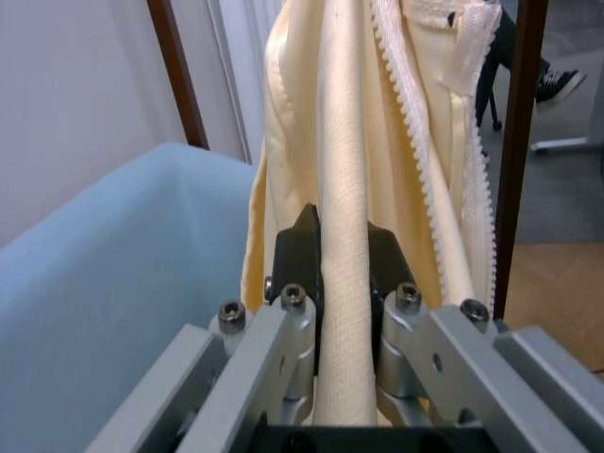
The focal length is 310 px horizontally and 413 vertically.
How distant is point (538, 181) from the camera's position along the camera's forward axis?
5.218ft

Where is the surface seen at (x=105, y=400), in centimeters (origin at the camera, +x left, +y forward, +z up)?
(31.1, 48.7, -20.6)

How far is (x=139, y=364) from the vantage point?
1.800 ft

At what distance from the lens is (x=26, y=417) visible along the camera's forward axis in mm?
391

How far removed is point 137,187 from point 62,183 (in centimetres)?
12.4

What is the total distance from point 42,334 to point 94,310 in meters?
0.07

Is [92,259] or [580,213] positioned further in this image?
[580,213]

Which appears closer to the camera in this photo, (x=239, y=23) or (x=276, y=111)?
(x=276, y=111)

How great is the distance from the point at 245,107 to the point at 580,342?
4.054ft

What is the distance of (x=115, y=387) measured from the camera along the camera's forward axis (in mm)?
504

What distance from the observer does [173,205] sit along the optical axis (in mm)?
647

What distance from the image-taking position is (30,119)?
0.51 meters

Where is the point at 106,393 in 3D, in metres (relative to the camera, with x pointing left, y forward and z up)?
(0.312, 0.490, -0.198)

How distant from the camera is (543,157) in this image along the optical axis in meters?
1.73

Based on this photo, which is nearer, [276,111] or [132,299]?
[276,111]

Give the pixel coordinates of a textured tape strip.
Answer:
[467, 57]

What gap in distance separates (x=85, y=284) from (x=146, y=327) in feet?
0.42

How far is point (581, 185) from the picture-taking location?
151.6 centimetres
